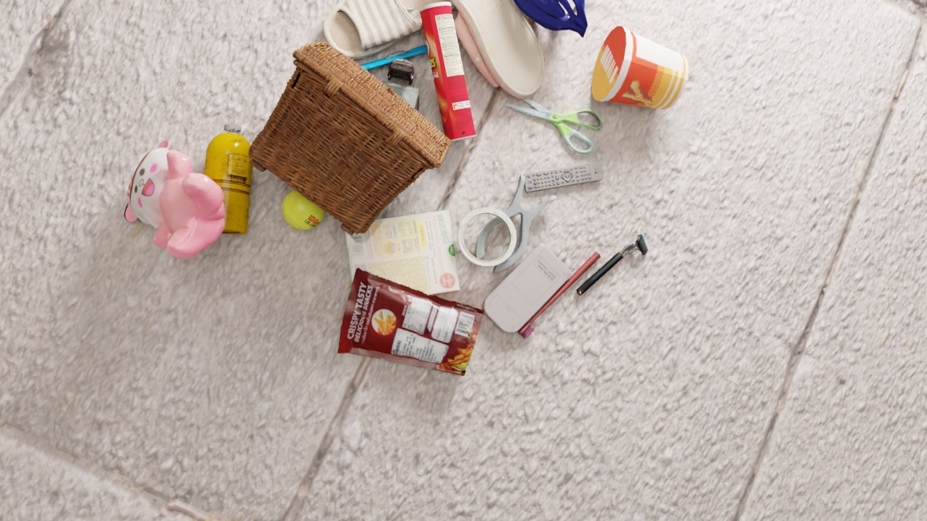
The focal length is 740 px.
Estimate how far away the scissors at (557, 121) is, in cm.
124.5
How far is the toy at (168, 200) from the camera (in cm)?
106.7
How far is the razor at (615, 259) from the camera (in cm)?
122.5
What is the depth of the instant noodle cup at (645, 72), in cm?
122.4
